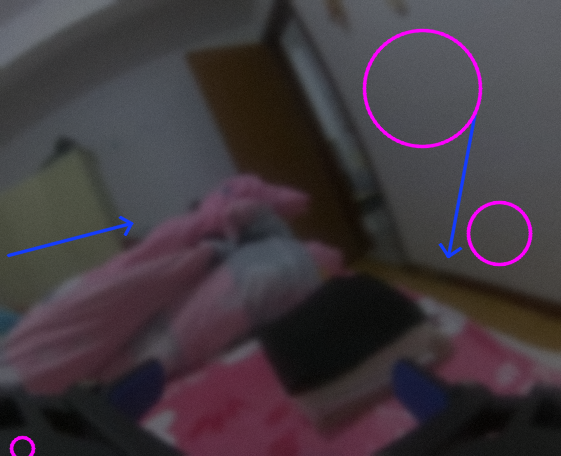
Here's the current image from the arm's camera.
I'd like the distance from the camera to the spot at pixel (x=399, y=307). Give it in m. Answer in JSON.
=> {"value_m": 0.47}
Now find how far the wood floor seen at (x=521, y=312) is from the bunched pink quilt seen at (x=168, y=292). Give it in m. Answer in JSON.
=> {"value_m": 1.35}
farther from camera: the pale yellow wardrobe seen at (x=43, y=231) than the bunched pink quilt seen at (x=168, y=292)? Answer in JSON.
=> {"value": true}
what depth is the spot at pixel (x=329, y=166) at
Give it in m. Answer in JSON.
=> {"value_m": 2.75}
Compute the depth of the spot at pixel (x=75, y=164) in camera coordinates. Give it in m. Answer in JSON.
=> {"value_m": 2.13}
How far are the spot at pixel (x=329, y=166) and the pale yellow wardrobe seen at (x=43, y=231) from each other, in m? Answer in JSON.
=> {"value_m": 2.16}
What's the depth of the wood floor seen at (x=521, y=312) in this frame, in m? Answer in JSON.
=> {"value_m": 1.21}
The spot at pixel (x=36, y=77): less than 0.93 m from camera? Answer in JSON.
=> {"value": false}
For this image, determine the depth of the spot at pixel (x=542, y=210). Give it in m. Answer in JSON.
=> {"value_m": 0.97}
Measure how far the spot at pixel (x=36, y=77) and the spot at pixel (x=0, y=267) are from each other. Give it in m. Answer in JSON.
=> {"value_m": 1.60}
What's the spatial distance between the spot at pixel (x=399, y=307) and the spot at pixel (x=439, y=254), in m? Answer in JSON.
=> {"value_m": 1.44}
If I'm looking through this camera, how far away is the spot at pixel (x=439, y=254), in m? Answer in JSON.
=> {"value_m": 1.75}
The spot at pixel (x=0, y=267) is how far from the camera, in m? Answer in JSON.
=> {"value_m": 1.98}
